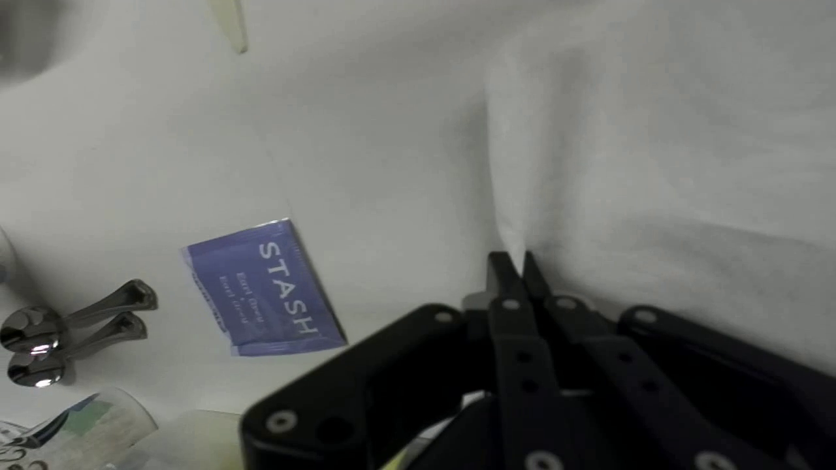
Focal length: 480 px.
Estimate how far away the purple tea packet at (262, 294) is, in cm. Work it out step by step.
True size: about 6.8 cm
Opposite edges: (234, 233), (290, 353)
Size in the image = sqrt((290 - 234)^2 + (353 - 233)^2) = 132 px
Distance = focal length * true size / size in the image = 480 * 6.8 / 132 = 24.7 cm
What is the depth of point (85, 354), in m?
0.350
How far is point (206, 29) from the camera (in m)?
0.188
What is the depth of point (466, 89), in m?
0.155
